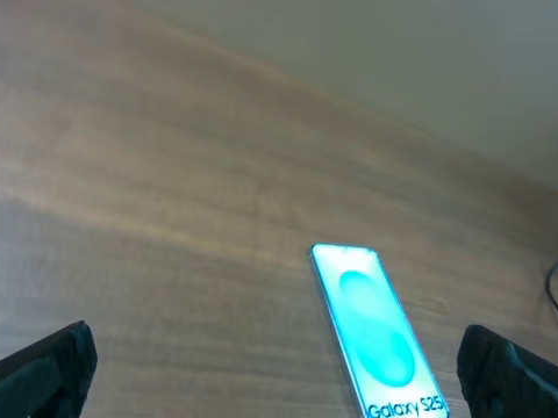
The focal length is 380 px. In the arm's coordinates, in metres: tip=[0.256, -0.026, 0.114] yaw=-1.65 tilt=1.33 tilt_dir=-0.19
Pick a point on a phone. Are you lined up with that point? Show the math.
Phone: at (394, 384)
Spot straight below the gripper: below the picture
Gap right in the picture ≈ 0.138 m
Gap up in the picture ≈ 0.064 m
Picture right, in the arm's axes = (cos(yaw), sin(yaw)) = (cos(-1.65), sin(-1.65)) = (-0.079, -0.997)
Picture up, in the arm's axes = (-sin(yaw), cos(yaw)) = (0.997, -0.079)
Move = gap right × picture right + gap up × picture up = 0.138 × (-0.079, -0.997) + 0.064 × (0.997, -0.079) = (0.053, -0.143) m
Goal = tip + move = (0.256, -0.026) + (0.053, -0.143) = (0.309, -0.169) m
Distance to move = √(0.053² + (-0.143)²) = 0.153 m
Lined up (within 0.02 m)? 0.153 ≥ 0.02, so no
